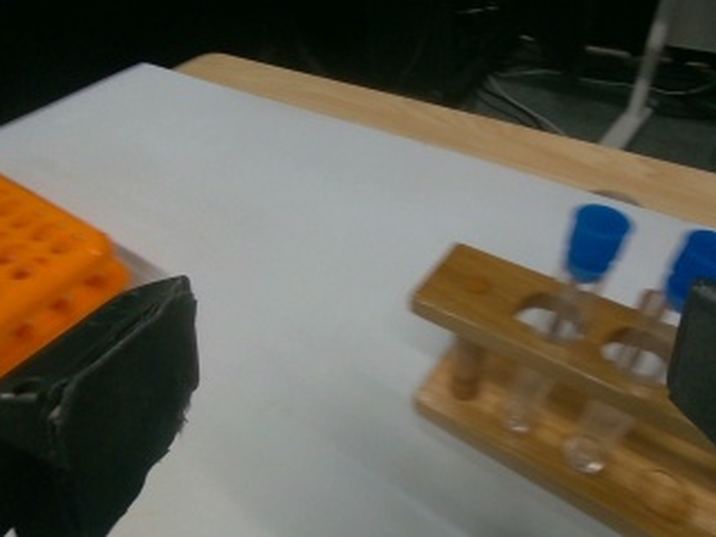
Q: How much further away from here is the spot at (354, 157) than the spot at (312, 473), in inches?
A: 7.2 inches
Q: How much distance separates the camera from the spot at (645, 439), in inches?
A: 7.7 inches
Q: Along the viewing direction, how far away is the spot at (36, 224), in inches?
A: 11.7 inches
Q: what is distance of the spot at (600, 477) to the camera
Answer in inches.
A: 7.4 inches
